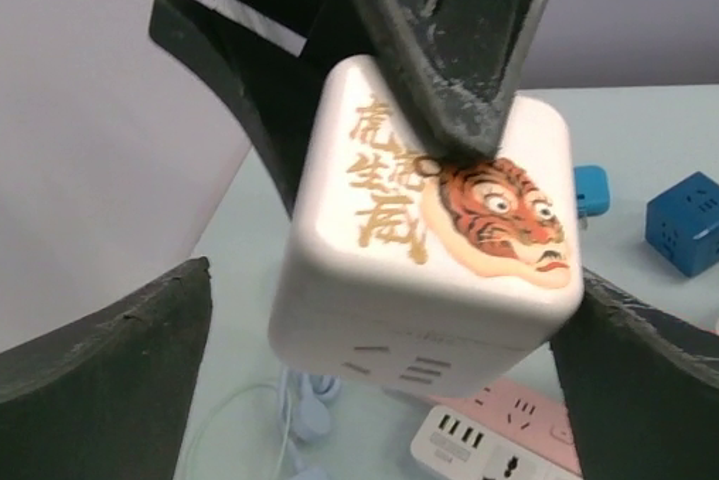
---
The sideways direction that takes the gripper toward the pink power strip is right.
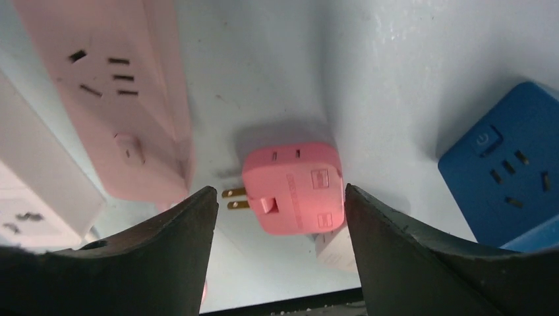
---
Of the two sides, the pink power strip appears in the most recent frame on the left.
